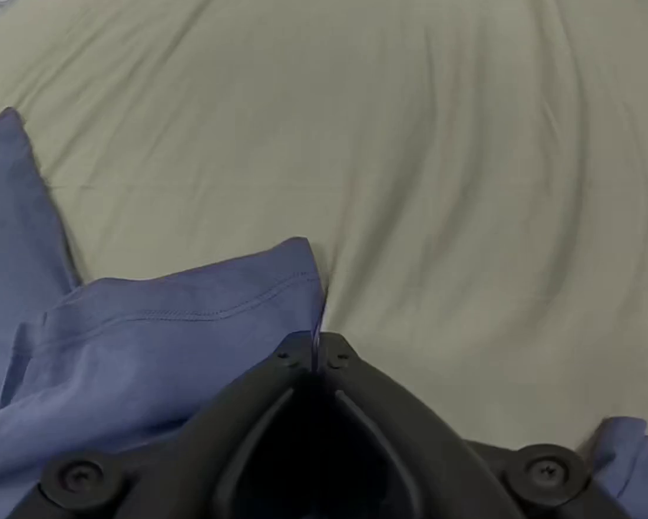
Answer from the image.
farther of the spot at (538, 378) and the spot at (184, 243) = the spot at (184, 243)
farther of the spot at (559, 0) and the spot at (582, 99) = the spot at (559, 0)
farther of the spot at (73, 191) and the spot at (496, 417) = the spot at (73, 191)
depth to the spot at (131, 244) = 0.152m
est. distance the spot at (582, 99) to the spot at (73, 191) = 0.329m
distance the spot at (131, 244) to the spot at (559, 0) = 0.387m
straight-line distance the spot at (496, 417) to the spot at (184, 243) = 0.154m
